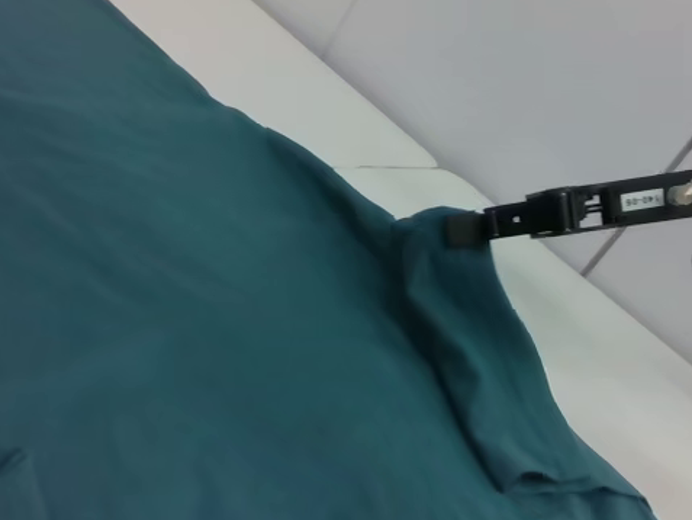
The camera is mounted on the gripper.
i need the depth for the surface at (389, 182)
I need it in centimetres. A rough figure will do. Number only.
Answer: 79
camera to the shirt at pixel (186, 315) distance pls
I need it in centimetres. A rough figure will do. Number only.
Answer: 43
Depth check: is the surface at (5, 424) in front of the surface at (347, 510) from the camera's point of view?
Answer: yes
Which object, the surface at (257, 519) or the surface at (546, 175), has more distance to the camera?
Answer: surface at (546, 175)
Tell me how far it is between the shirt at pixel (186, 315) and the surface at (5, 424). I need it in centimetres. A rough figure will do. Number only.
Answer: 13
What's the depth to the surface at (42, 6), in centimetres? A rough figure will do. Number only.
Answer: 67
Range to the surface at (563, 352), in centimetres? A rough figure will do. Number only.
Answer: 68
